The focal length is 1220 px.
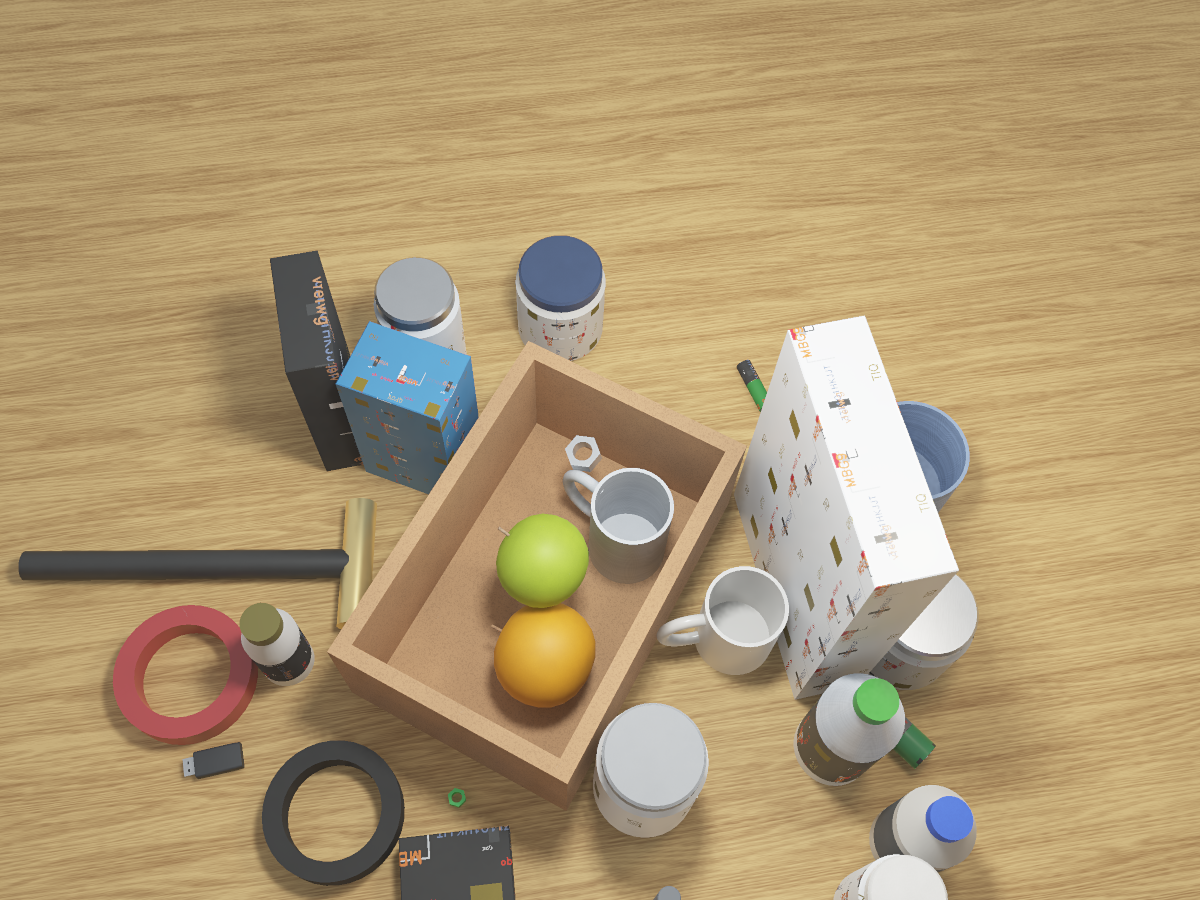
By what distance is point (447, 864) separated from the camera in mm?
917

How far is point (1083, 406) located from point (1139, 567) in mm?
160

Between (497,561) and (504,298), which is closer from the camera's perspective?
(497,561)

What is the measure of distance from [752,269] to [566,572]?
415mm

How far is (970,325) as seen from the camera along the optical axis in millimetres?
1168

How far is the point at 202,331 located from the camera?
114.0 centimetres

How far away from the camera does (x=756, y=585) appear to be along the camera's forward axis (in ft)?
3.25

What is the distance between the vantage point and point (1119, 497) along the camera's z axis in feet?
3.59

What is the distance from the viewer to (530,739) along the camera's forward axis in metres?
0.98

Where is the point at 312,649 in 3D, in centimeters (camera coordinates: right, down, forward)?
(-23.8, 16.5, 101.0)

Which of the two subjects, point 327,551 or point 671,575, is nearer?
point 671,575

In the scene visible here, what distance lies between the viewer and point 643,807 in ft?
2.78

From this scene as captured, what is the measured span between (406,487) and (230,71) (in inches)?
20.40

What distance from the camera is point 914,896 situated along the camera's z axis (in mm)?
835

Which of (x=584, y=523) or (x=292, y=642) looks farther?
(x=584, y=523)

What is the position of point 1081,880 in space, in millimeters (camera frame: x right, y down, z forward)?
(377, 337, 953)

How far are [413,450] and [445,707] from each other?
0.737 feet
